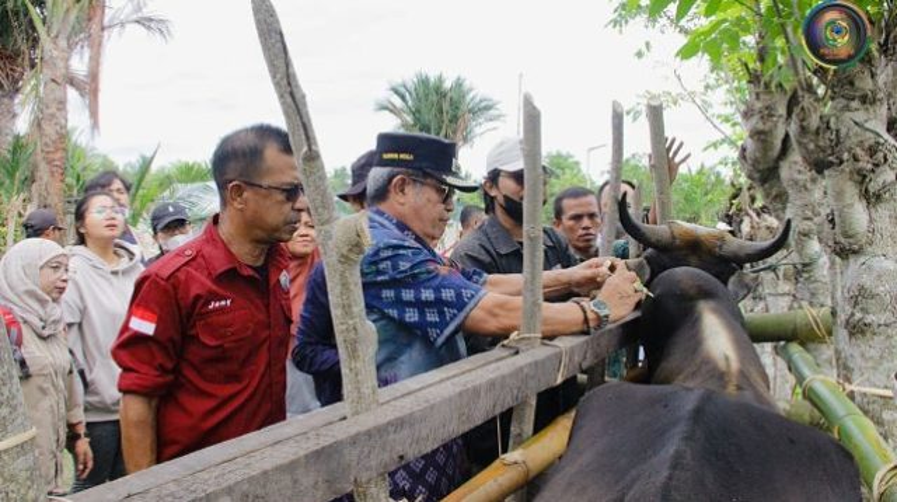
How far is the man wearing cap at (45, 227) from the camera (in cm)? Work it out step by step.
Edge pixels: (23, 228), (64, 228)
Real size ≈ 25.6 cm
Size in pixels = 64 - 23 = 41 px
Focal length ≈ 780 px
Depth = focal length × real size / size in pixels = 780 × 25.6 / 41 = 487.0 cm
